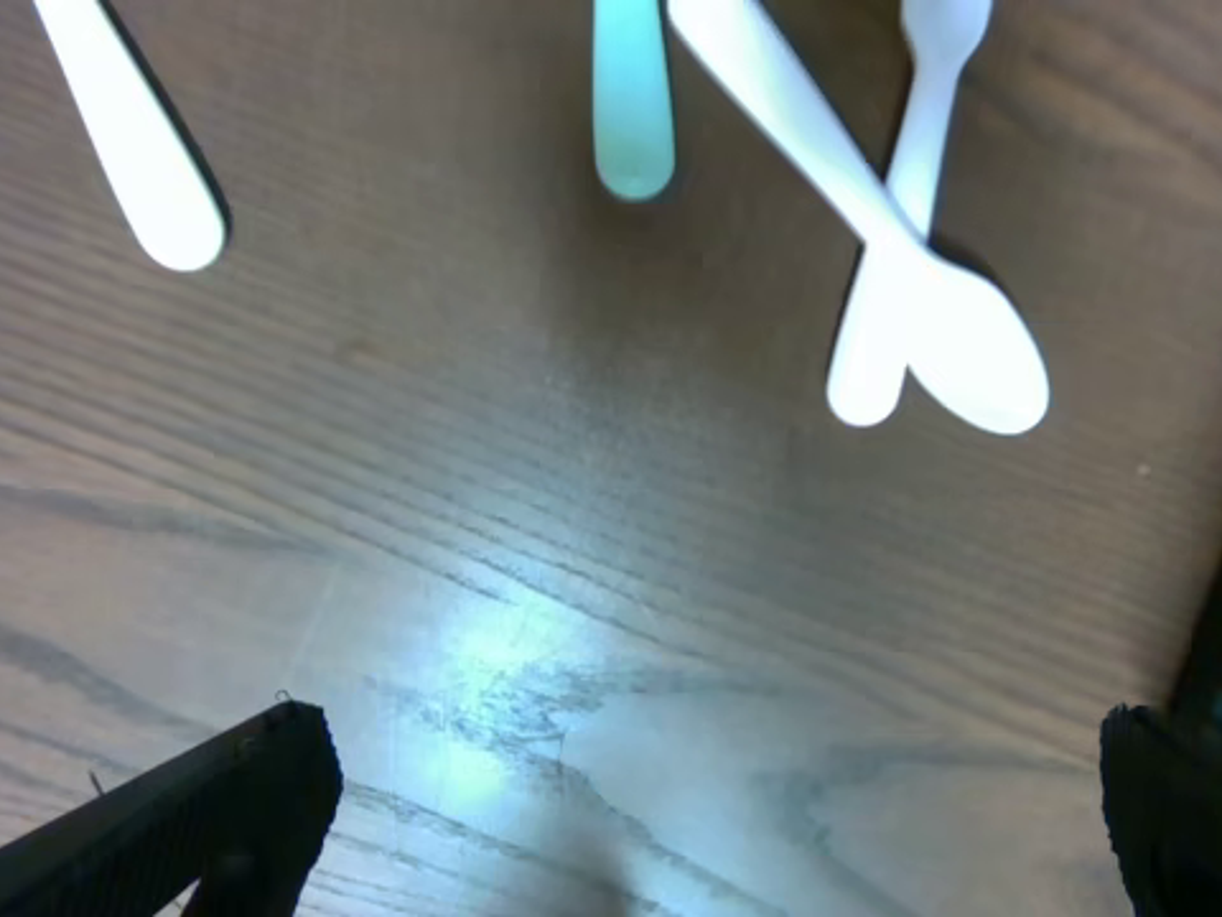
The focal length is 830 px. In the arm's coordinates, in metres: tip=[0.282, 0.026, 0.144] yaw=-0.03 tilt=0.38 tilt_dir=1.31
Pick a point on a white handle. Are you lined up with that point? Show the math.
White handle: at (131, 143)
Spot straight below the gripper: (655, 526)
Error right in the image ≈ -0.143 m
Error up in the image ≈ 0.106 m
Image right, in the arm's axes = (cos(yaw), sin(yaw)) = (cos(-0.03), sin(-0.03)) = (1.000, -0.030)
Image up, in the arm's axes = (-sin(yaw), cos(yaw)) = (0.030, 1.000)
Move = error right × image right + error up × image up = -0.143 × (1.000, -0.030) + 0.106 × (0.030, 1.000) = (-0.140, 0.110) m
New position = tip + move = (0.282, 0.026) + (-0.140, 0.110) = (0.142, 0.136) m
Distance to move = √((-0.140)² + 0.110²) = 0.178 m
Lined up (within 0.02 m)? 0.178 ≥ 0.02, so no
